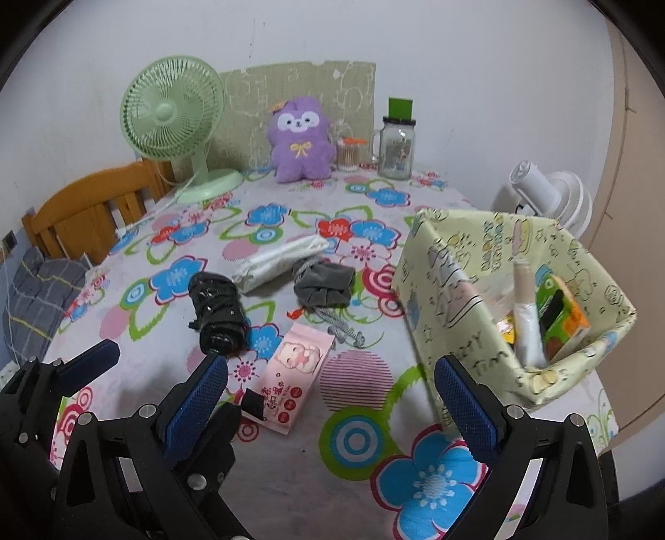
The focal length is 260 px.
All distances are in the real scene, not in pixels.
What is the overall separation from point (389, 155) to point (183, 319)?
1.589 ft

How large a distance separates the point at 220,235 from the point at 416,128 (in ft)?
1.817

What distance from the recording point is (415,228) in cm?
18.4

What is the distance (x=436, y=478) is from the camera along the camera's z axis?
12.6 centimetres

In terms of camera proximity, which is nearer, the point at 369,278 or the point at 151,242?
the point at 369,278

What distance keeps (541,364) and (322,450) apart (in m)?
0.206

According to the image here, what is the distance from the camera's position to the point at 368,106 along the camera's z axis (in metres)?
0.518

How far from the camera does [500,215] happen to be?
191 millimetres

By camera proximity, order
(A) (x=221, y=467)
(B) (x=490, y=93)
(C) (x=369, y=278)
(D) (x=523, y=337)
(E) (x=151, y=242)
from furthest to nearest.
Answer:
(B) (x=490, y=93)
(E) (x=151, y=242)
(C) (x=369, y=278)
(D) (x=523, y=337)
(A) (x=221, y=467)

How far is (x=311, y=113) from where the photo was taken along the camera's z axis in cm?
47.3

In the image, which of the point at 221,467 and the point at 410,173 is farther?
the point at 410,173

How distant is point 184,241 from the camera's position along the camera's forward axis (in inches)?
13.85

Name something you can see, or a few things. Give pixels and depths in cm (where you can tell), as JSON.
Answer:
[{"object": "white folded bag", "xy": [279, 261], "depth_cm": 22.6}, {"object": "white fan", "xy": [544, 195]}, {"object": "black plastic roll", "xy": [216, 315], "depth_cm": 19.8}, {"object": "grey drawstring pouch", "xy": [326, 282], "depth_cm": 22.1}, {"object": "purple plush toy", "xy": [301, 139], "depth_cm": 46.4}, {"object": "green desk fan", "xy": [175, 116], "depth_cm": 31.1}]

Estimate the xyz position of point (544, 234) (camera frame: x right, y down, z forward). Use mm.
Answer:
(236, -55, 206)

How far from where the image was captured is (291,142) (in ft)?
1.530

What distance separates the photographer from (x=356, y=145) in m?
0.512

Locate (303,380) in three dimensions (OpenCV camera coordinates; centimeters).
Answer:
(-2.1, 7.2, 18.3)

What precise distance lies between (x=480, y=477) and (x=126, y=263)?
0.508 meters
